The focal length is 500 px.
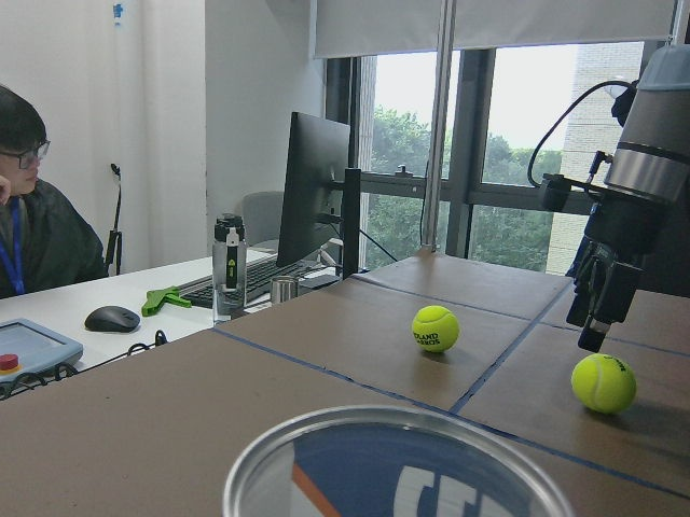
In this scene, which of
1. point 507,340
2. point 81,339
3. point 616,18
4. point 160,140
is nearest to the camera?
point 507,340

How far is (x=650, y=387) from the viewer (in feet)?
2.157

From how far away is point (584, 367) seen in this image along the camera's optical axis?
0.583m

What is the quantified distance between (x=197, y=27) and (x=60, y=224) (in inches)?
52.45

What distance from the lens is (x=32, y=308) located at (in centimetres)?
110.3

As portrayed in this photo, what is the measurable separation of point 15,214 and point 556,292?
4.028 ft

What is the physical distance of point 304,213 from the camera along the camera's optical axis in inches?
43.98

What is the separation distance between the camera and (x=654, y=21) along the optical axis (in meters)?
2.042

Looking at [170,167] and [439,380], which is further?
[170,167]

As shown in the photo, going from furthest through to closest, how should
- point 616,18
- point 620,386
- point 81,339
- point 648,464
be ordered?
point 616,18 > point 81,339 > point 620,386 > point 648,464

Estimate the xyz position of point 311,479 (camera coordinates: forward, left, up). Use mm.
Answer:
(444, 31, -194)

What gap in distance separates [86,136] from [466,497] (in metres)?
2.660

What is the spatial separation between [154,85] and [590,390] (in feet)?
7.779

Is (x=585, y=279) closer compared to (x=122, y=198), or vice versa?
(x=585, y=279)

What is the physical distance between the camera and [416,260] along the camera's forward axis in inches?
52.34

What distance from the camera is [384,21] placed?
263.7 centimetres

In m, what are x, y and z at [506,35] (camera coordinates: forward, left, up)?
(2.327, -0.746, 1.053)

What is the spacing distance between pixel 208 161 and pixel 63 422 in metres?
1.956

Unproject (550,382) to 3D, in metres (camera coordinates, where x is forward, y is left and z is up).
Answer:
(0.656, -0.268, -0.159)

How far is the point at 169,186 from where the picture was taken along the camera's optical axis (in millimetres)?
2456

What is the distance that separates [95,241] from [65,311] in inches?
13.15

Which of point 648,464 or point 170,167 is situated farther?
point 170,167

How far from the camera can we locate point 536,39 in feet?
7.450
